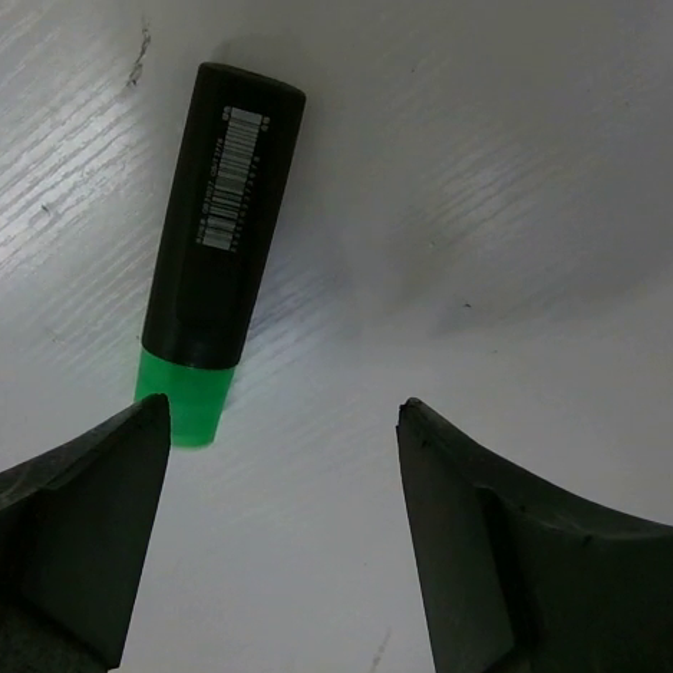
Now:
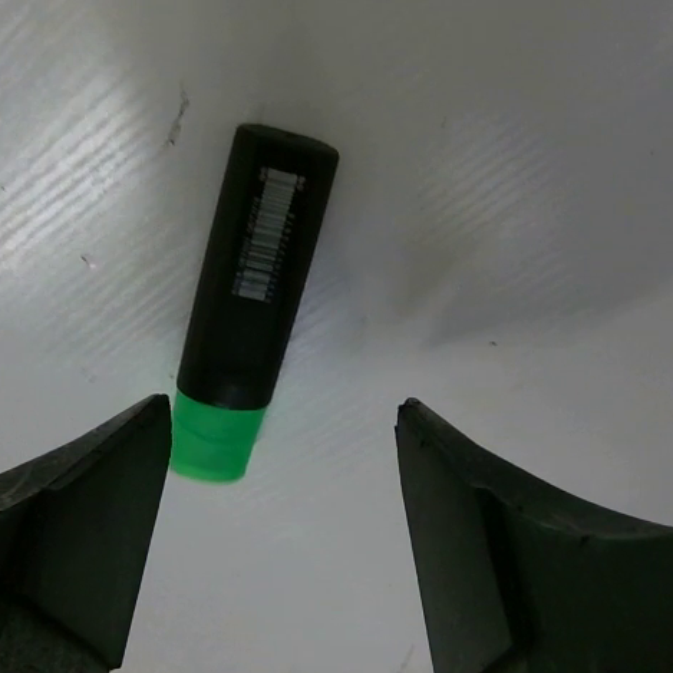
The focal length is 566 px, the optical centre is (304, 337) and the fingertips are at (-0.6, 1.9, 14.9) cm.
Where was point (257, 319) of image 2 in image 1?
[223, 269]
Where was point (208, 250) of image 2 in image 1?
[172, 197]
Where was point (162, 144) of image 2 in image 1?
[124, 84]
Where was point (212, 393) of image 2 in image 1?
[178, 351]
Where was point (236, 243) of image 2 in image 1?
[199, 187]
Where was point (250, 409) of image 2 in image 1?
[217, 369]
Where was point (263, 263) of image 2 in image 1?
[227, 209]
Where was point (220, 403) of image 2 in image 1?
[186, 362]
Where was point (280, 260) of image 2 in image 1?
[245, 207]
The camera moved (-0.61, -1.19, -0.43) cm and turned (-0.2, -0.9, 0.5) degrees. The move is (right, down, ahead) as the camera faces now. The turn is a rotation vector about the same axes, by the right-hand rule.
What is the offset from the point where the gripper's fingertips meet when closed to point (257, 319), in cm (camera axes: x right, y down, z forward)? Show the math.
In image 1: (223, 269)
Lens distortion: small
With the camera's turn undone = (223, 269) rotated by (0.2, 0.9, -0.5) degrees = (231, 268)
Disparity in y = 268 - 319 = -51 px
Pixels from centre = 268 - 337 = -69 px
Depth = (focal length * move down - pixels from centre * move ahead) / disparity = (566 * (-1.19) - (-69) * (-0.43)) / (-51) = (-673.54 - 29.67) / (-51) = -703.21 / (-51) = 13.8 cm
Right of the camera = (x - centre x) * depth / focal length = (257 - 304) * 13.8 / 566 = -1.1 cm
Down from the camera = (y - centre y) * depth / focal length = (319 - 337) * 13.8 / 566 = -0.4 cm
Offset = (right, down, depth) - fingertips = (-1.1, -0.4, 13.8) - (-0.6, 1.9, 14.9) = (-0.5, -2.3, -1.1) cm
Is that point where the fingertips would close? no
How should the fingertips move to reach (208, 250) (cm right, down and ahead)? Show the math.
In image 1: (172, 197)
Lens distortion: small
With the camera's turn undone = (172, 197) rotated by (0.2, 0.9, -0.5) degrees = (180, 197)
Disparity in y = 197 - 250 = -53 px
Pixels from centre = 197 - 337 = -140 px
Depth = (focal length * move down - pixels from centre * move ahead) / disparity = (566 * (-1.19) - (-140) * (-0.43)) / (-53) = (-673.54 - 60.2) / (-53) = -733.74 / (-53) = 13.8 cm
Right of the camera = (x - centre x) * depth / focal length = (208 - 304) * 13.8 / 566 = -2.3 cm
Down from the camera = (y - centre y) * depth / focal length = (250 - 337) * 13.8 / 566 = -2.1 cm
Offset = (right, down, depth) - fingertips = (-2.3, -2.1, 13.8) - (-0.6, 1.9, 14.9) = (-1.7, -4.0, -1.1) cm
Is that point where the fingertips would close? no
